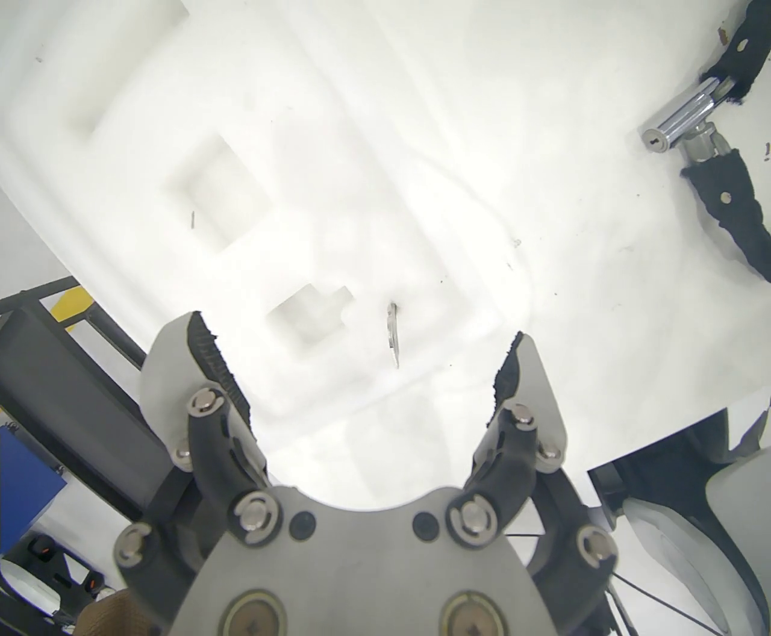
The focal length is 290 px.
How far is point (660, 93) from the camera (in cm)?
15.0
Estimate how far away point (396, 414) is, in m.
0.25
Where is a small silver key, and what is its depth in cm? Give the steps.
Pixel: (393, 333)
Edges: (391, 302), (393, 355)
Size in pixels = √((393 − 391)² + (355 − 302)²) = 53 px
Physical size ≈ 3.3 cm
Distance from the camera = focal length × physical size / size in pixels = 290 × 3.3 / 53 = 18.1 cm
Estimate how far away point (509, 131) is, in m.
0.17
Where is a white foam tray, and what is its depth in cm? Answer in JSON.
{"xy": [152, 107], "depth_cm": 13.6}
